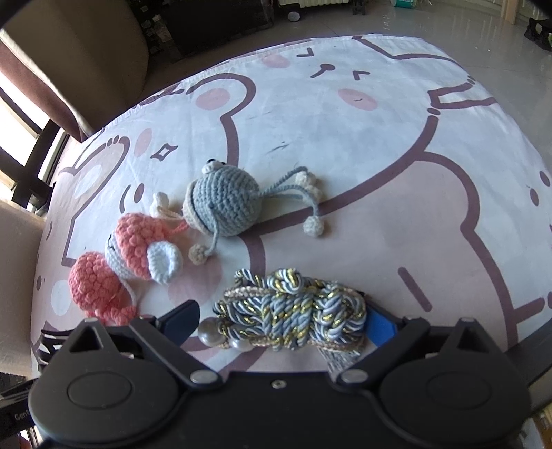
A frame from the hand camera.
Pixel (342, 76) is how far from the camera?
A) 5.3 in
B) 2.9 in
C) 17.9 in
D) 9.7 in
D
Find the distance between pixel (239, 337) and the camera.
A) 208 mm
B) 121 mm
B
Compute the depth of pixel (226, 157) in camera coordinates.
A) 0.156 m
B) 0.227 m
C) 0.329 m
B
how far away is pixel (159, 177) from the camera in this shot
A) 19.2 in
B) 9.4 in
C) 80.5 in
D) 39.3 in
B
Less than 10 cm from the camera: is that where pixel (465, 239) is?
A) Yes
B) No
B
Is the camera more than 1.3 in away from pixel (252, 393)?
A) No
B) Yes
B
